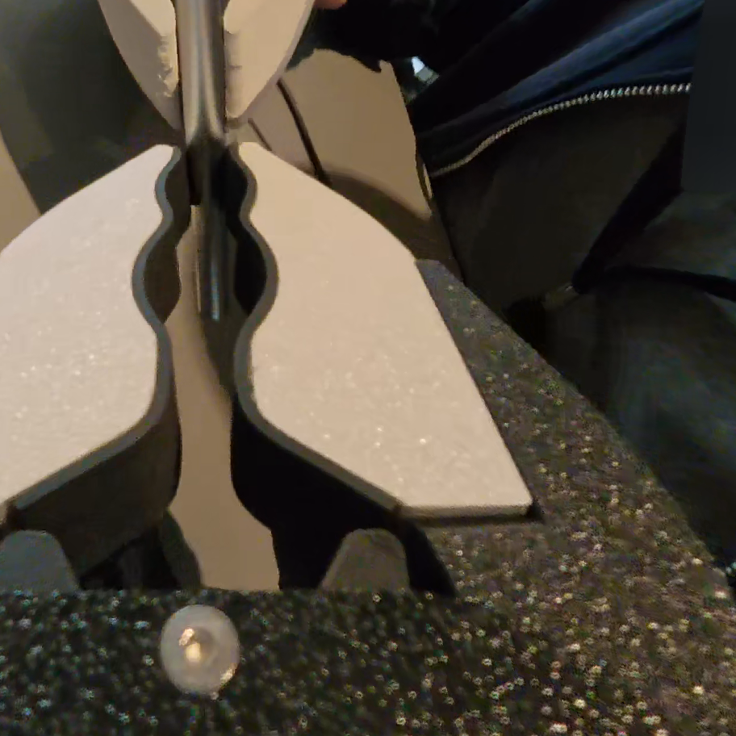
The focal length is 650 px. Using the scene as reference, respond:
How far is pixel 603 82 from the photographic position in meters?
0.298

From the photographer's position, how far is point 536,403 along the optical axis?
0.272 feet

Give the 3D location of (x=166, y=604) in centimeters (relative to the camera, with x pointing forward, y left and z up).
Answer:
(5.5, 1.7, -1.8)

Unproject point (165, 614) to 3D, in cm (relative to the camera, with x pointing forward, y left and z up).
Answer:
(5.5, 1.7, -1.9)

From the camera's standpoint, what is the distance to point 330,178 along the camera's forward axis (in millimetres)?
292

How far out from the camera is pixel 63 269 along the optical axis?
0.084 metres

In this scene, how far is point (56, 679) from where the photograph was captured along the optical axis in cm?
5.0

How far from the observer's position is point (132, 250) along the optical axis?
8.9 centimetres

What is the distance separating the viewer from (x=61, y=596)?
0.054m

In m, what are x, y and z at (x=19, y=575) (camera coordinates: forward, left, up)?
(0.057, 0.031, -0.018)

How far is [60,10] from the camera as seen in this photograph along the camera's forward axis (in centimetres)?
19.6

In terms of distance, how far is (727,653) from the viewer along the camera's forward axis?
2.68 inches
